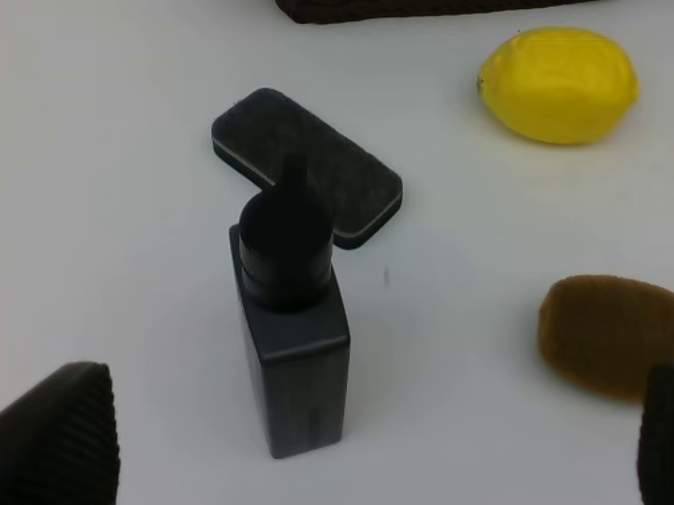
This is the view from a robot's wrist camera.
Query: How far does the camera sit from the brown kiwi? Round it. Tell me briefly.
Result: Maybe 38 centimeters.
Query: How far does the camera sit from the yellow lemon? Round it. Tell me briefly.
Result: Maybe 45 centimeters.
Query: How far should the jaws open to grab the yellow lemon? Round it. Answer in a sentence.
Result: It measures about 9 centimeters.
